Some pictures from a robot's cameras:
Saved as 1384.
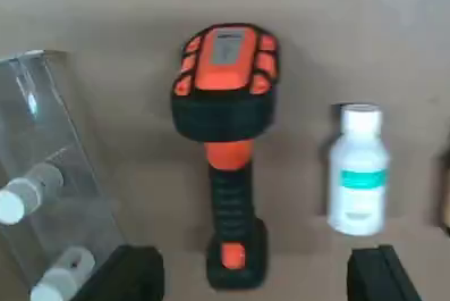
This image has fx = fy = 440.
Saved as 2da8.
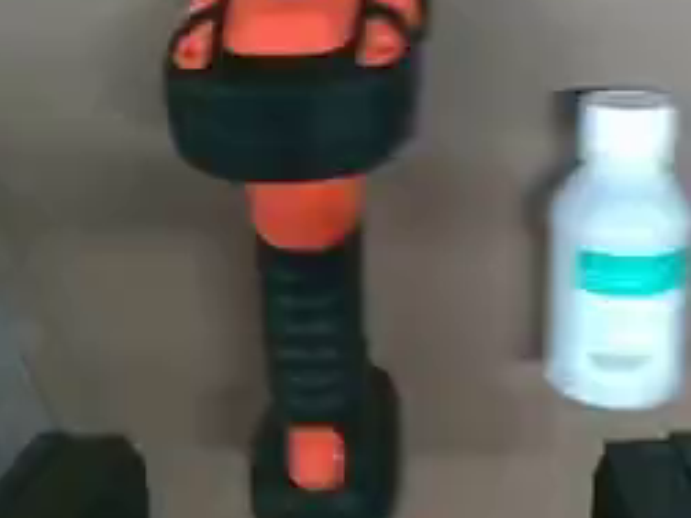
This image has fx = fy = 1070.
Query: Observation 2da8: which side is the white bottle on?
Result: right
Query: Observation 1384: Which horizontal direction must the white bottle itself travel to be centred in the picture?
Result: left
